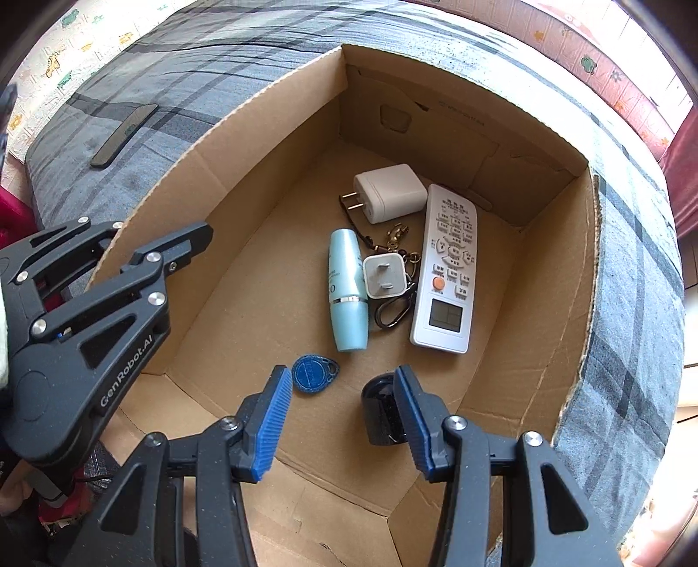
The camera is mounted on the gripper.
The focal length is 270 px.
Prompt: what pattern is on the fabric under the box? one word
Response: plaid

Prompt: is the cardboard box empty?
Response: no

Prompt: i need the depth for the small white plug near (386, 276)
Reply in plain English.
Response: Along the camera's viewing axis, the small white plug near (386, 276) is 17.0 centimeters out.

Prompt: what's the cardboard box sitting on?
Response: a bed with a blue-grey cover

Prompt: how far is it the larger white charger near (391, 193) to the white remote near (449, 271)
Reply in plain English.
Response: A string stretched from the larger white charger near (391, 193) to the white remote near (449, 271) would measure 7.4 centimeters.

Prompt: which is nearer, the point at (477, 444) or the dark blue cap near (380, 415)
Reply in plain English.
Response: Depth-wise, of the point at (477, 444) and the dark blue cap near (380, 415), the nearer is the point at (477, 444).

